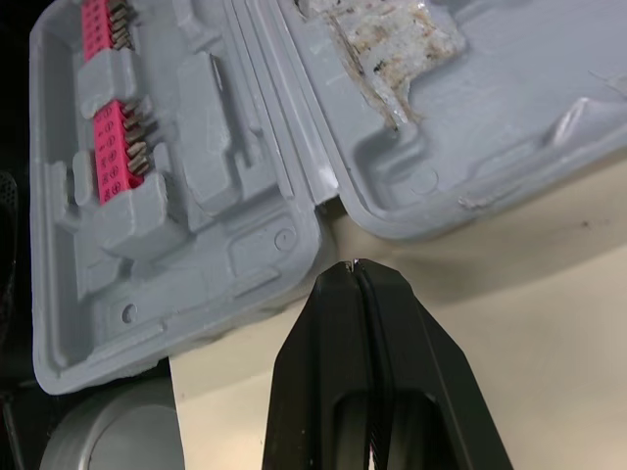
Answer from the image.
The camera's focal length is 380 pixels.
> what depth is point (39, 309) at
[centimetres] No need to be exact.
15 centimetres.
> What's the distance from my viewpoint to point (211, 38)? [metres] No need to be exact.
0.16 metres.
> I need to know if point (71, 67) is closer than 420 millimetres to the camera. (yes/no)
Yes.
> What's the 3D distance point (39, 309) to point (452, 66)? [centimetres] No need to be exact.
17 centimetres.
